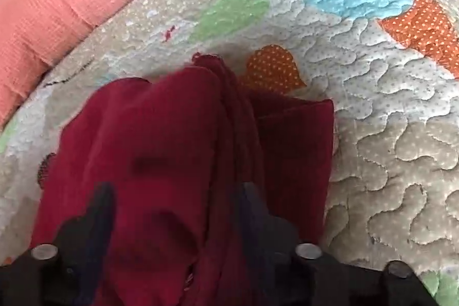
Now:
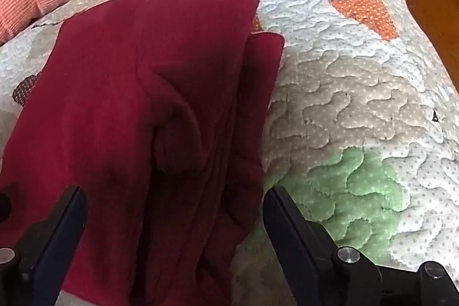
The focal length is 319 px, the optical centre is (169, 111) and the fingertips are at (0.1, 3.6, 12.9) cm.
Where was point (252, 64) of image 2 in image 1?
[298, 153]
